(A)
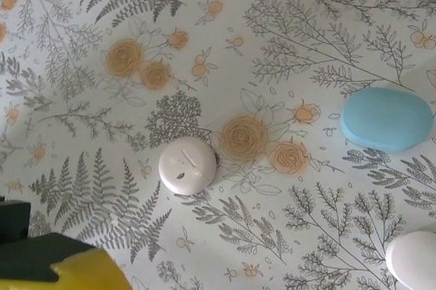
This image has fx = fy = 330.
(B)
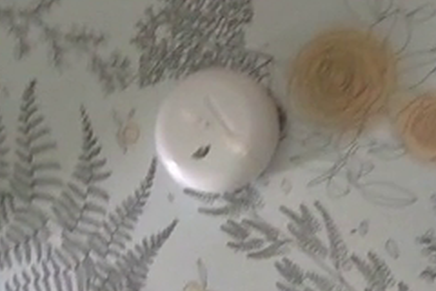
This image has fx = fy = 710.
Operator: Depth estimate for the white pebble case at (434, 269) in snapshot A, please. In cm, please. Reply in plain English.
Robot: Depth: 21.2 cm.
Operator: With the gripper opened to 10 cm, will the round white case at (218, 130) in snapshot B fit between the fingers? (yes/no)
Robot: Yes
